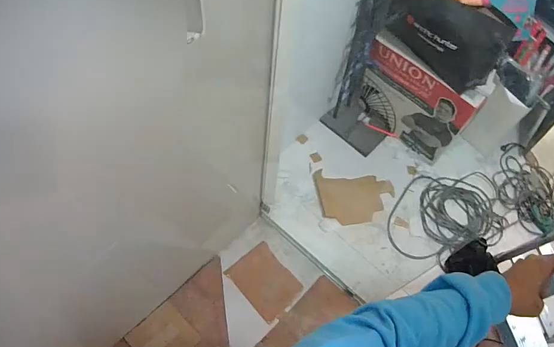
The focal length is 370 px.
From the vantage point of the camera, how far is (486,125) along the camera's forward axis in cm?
180.0

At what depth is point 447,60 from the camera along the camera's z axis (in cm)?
127.4

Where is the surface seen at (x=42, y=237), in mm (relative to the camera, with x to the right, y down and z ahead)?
(-676, 169, 899)

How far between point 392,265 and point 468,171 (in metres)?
0.72

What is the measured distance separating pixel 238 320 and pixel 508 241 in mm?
1338

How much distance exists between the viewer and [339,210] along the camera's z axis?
1.52 metres

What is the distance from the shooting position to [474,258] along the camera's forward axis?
1.41 meters

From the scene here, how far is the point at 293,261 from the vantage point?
4.704ft

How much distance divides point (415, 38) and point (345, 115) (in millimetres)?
584

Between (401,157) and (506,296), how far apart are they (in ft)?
4.51

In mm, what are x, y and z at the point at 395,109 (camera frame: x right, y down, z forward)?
(541, -302, 1621)

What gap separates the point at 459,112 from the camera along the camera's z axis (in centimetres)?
137.2

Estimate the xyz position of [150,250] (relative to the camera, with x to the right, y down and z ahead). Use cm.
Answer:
(-45.0, 27.0, 123.6)

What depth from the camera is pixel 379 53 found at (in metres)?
1.44

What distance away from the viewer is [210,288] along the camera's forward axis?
134.8cm

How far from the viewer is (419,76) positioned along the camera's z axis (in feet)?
4.52
